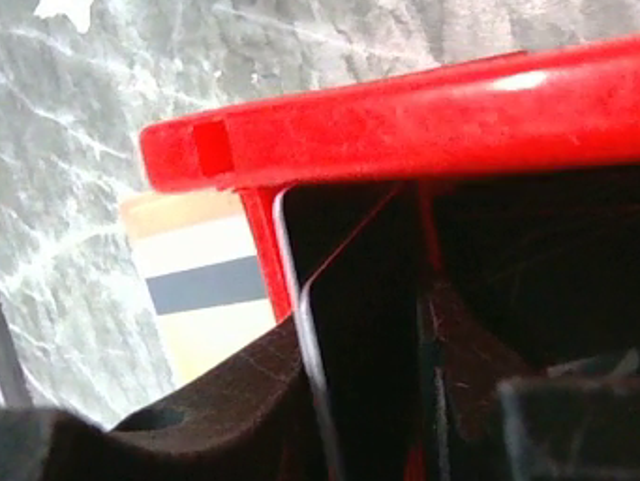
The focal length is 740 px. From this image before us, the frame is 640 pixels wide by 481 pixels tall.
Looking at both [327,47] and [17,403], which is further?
[17,403]

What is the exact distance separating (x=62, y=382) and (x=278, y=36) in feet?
0.701

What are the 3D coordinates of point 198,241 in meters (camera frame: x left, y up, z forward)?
(0.035, 0.000, 0.225)

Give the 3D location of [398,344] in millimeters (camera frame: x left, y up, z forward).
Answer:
(-13, -17, 119)

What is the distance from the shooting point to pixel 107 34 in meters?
0.242

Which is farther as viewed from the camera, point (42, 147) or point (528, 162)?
point (42, 147)

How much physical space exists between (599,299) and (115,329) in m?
0.212

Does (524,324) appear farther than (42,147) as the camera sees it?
No

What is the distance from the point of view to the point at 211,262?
0.222 meters

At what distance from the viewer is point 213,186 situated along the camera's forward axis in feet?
0.316

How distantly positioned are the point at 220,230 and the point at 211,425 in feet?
0.467

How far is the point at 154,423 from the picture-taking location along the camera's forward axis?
3.11 inches

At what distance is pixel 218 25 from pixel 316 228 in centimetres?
11.7

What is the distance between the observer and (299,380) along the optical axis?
0.092 meters

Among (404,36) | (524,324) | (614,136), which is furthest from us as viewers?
(404,36)

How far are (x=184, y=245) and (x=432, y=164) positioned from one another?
167 millimetres

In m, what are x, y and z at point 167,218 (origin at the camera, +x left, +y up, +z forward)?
(0.046, 0.007, 0.235)

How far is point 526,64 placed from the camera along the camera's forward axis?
6.1cm

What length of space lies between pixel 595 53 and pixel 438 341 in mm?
53

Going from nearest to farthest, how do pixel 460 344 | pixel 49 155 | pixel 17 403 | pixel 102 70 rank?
1. pixel 460 344
2. pixel 102 70
3. pixel 49 155
4. pixel 17 403

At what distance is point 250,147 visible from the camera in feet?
0.288

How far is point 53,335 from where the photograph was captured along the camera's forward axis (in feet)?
1.094

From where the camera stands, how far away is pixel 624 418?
0.107ft
